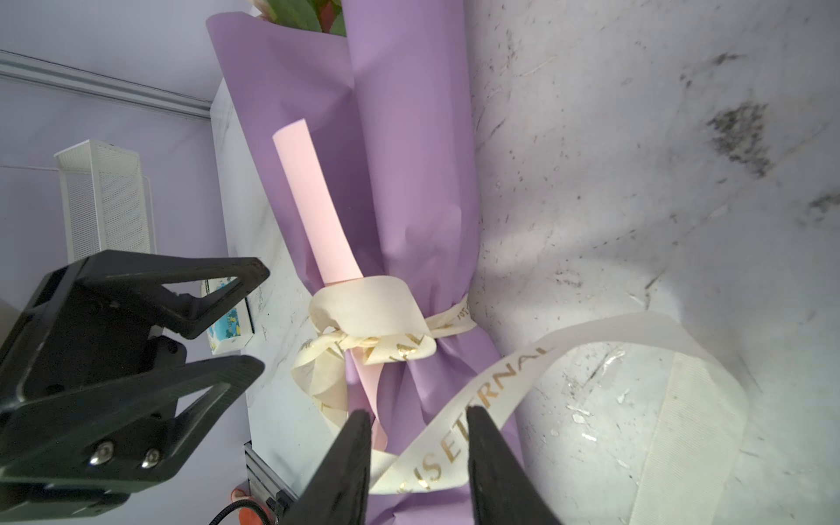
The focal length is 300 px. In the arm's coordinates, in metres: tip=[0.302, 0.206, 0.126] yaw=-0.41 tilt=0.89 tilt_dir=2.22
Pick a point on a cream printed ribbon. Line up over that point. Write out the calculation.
Cream printed ribbon: at (372, 309)
Where the gripper would land: (476, 383)
Gap right in the image ≈ -0.048 m
Gap up in the image ≈ 0.023 m
Image right, in the arm's axes = (cos(yaw), sin(yaw)) = (cos(-0.41), sin(-0.41)) = (0.917, -0.399)
Image up, in the arm's axes = (-sin(yaw), cos(yaw)) = (0.399, 0.917)
Move = gap right × image right + gap up × image up = -0.048 × (0.917, -0.399) + 0.023 × (0.399, 0.917) = (-0.035, 0.040) m
New position = tip + move = (0.302, 0.206) + (-0.035, 0.040) = (0.267, 0.246) m
Length of the move = √((-0.035)² + 0.040²) = 0.053 m
Lined up before moving (within 0.02 m)? 0.053 ≥ 0.02, so no
